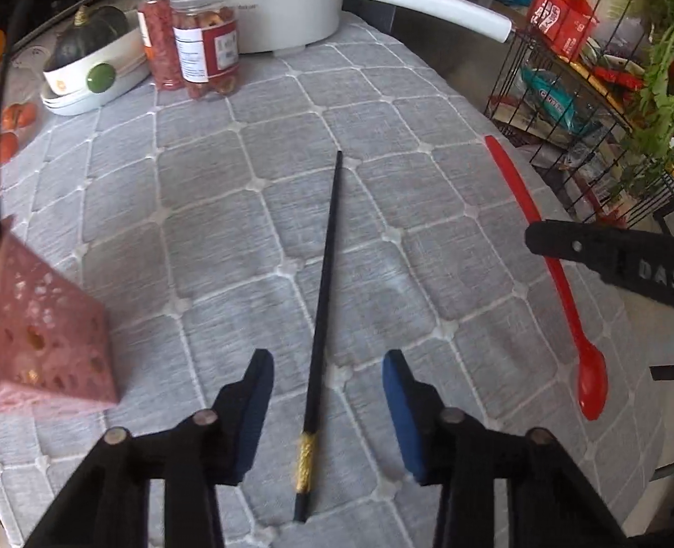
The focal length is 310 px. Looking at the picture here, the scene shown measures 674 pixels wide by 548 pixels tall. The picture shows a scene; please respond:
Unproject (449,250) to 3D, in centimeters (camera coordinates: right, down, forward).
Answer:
(7.8, -1.6, 20.4)

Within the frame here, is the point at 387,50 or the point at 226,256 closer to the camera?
the point at 226,256

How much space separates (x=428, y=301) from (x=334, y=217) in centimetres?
8.2

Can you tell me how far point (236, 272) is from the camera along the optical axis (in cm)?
18.0

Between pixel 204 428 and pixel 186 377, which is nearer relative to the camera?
pixel 204 428

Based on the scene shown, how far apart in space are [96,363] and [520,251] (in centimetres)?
29.7

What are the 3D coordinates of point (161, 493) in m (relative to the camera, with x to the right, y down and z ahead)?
(-0.097, 0.122, 0.118)

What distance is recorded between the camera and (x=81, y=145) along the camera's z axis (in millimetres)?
211

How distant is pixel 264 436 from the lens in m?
0.143

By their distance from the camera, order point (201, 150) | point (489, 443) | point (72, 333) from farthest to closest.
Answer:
point (201, 150) > point (72, 333) > point (489, 443)

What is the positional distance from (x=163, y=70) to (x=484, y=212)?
331 millimetres

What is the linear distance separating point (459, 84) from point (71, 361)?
3.962 ft

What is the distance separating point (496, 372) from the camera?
16.9cm

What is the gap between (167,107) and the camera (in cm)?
23.9

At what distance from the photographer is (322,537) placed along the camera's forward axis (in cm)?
12.0

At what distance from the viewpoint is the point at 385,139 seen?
244mm

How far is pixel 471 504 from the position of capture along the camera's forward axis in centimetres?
4.6

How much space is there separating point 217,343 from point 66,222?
0.173 metres

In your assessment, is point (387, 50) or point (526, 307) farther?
point (387, 50)

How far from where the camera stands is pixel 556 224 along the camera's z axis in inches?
5.16

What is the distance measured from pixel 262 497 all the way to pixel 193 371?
0.079 metres

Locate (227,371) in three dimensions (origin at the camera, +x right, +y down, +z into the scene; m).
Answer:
(-0.059, 0.053, 0.155)

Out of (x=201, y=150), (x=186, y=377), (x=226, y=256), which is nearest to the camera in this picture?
(x=186, y=377)
